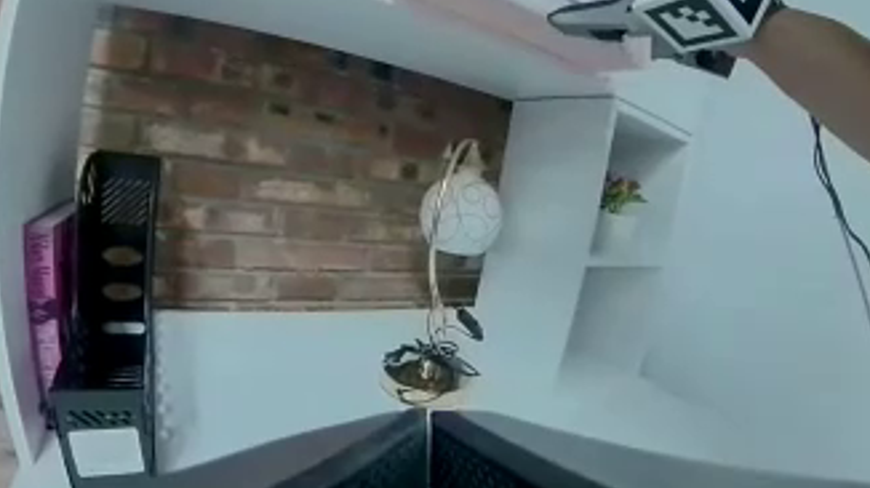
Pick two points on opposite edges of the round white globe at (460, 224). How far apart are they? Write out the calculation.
True size ≈ 12.6 cm
Opposite edges: (460, 172), (460, 254)
Size in the image = 254 - 172 = 82 px
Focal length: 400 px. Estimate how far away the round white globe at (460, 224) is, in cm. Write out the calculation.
Depth = focal length × true size / size in the image = 400 × 12.6 / 82 = 61.5 cm
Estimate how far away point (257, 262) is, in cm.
65.8
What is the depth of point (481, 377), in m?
0.67
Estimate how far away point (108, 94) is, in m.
0.49
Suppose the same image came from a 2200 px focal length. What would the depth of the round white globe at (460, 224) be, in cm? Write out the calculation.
Depth = focal length × true size / size in the image = 2200 × 12.6 / 82 = 338.0 cm
